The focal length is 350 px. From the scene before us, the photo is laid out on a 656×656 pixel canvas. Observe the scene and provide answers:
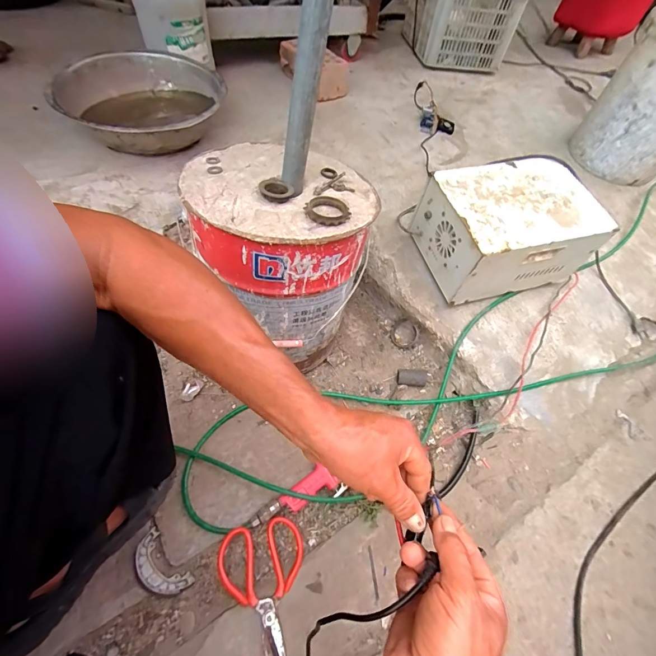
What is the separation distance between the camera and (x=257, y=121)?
0.955 m

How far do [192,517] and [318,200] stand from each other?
0.518m

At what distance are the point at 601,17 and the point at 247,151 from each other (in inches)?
66.68

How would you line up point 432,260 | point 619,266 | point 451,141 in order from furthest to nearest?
point 451,141
point 619,266
point 432,260

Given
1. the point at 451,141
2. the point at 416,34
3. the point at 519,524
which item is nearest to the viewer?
the point at 519,524

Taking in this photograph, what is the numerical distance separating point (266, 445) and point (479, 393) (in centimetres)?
41.0

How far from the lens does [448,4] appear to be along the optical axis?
1091mm

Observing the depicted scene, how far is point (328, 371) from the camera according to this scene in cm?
71.2

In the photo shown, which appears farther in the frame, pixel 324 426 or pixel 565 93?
pixel 565 93

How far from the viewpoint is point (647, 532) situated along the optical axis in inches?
21.54

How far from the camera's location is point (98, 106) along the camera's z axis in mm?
873

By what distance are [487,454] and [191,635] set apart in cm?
53.6

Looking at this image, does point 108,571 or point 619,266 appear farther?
point 619,266

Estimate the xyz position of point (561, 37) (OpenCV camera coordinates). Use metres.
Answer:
(1.012, -1.257, 1.519)

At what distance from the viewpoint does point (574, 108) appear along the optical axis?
1.198 metres

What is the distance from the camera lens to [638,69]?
839 millimetres

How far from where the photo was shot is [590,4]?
1339mm

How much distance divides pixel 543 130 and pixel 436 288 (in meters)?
0.748

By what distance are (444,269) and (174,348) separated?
573mm

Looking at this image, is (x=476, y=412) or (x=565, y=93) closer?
(x=476, y=412)

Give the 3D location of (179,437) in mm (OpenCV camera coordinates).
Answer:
(-265, 196, 626)

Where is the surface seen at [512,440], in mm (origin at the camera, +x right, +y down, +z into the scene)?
(340, 208, 646)

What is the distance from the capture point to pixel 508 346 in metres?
0.704
